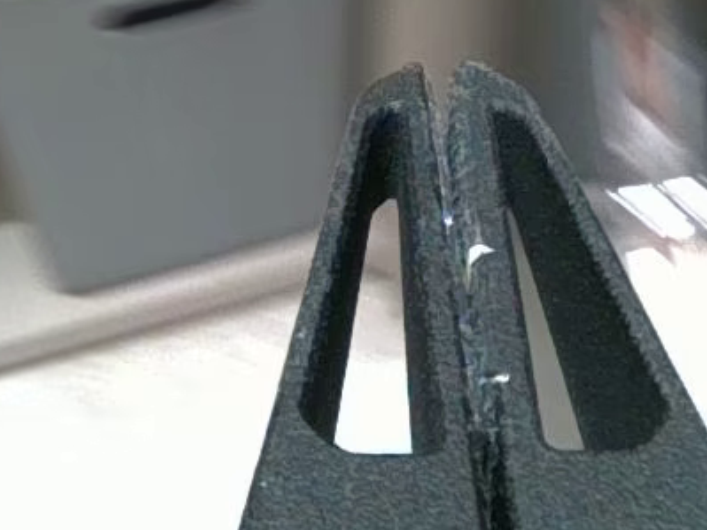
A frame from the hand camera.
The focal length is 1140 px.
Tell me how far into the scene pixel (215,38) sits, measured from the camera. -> That's 66 cm.
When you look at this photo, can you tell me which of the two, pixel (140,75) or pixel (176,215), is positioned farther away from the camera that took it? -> Pixel (176,215), I'd say.
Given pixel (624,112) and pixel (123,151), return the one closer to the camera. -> Going with pixel (624,112).
